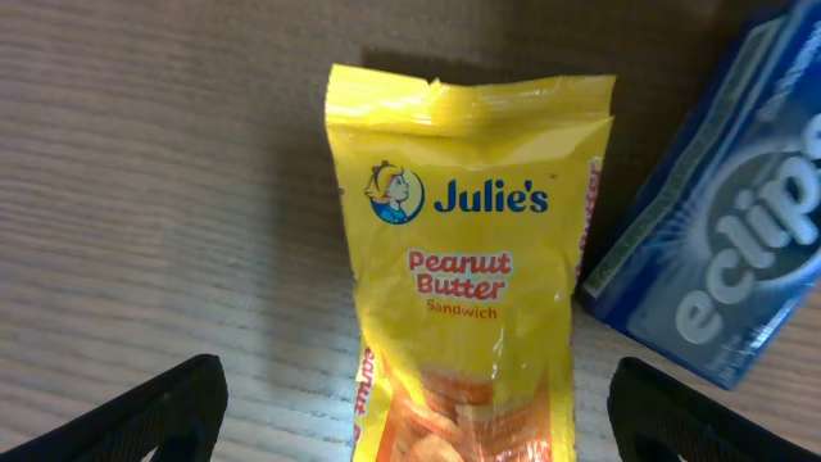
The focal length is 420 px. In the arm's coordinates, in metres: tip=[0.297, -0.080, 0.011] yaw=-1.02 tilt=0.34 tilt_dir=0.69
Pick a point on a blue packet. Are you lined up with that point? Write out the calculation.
Blue packet: at (699, 281)
Spot straight below the gripper: (410, 379)
Offset right in the picture ≈ 0.062 m
Offset up in the picture ≈ 0.024 m
Picture right, in the arm's axes = (cos(yaw), sin(yaw)) = (cos(-1.02), sin(-1.02)) = (0.523, -0.852)
Picture up, in the arm's axes = (-sin(yaw), cos(yaw)) = (0.852, 0.523)
Move = offset right · picture right + offset up · picture up = 0.062 · (0.523, -0.852) + 0.024 · (0.852, 0.523) = (0.053, -0.040) m
Goal = tip + move = (0.297, -0.080) + (0.053, -0.040) = (0.350, -0.120) m
Distance to move = √(0.053² + (-0.040)²) = 0.066 m
Lined up (within 0.02 m)? 0.066 ≥ 0.02, so no
